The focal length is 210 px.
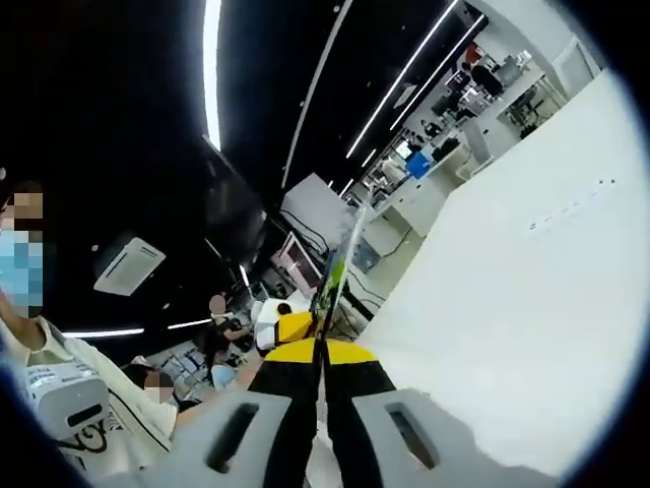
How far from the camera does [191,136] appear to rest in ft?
5.894

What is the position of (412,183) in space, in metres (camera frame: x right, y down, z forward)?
(1.157, -0.775, 2.491)

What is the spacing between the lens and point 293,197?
477.7 cm

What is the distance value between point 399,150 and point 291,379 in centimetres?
566.9

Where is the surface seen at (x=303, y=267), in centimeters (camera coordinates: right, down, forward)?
(-6.8, 8.5, 77.3)

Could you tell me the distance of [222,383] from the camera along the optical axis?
1.098 meters

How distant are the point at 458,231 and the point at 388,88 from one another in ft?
15.558

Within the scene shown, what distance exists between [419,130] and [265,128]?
371.3cm

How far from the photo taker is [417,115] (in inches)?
161.16

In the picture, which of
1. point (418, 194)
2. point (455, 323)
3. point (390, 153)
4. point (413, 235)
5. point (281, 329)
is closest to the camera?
point (281, 329)

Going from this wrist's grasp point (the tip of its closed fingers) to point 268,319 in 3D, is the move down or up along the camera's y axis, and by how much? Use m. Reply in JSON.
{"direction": "down", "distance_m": 0.052}

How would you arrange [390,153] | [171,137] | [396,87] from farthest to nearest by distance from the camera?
[390,153]
[396,87]
[171,137]

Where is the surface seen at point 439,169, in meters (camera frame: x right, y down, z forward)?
(1.491, -0.955, 2.325)

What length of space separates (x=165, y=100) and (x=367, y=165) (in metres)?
4.893

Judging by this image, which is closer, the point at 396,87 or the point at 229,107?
the point at 229,107

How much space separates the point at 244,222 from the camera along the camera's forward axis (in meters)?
0.675

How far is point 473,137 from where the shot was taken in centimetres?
139.2

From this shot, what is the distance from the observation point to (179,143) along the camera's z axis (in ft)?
5.689

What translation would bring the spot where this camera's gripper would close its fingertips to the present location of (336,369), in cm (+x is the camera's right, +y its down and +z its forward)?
(-0.5, -0.3, -4.8)

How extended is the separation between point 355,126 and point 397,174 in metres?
1.513

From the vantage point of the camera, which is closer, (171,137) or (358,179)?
(171,137)

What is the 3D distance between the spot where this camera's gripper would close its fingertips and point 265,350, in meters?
0.144

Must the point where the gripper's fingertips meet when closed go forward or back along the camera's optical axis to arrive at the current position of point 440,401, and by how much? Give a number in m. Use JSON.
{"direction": "forward", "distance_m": 0.078}

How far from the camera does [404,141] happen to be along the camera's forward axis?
4671 mm

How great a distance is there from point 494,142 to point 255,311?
2141 millimetres

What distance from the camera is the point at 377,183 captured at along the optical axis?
203.71 inches

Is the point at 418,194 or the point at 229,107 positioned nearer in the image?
the point at 229,107
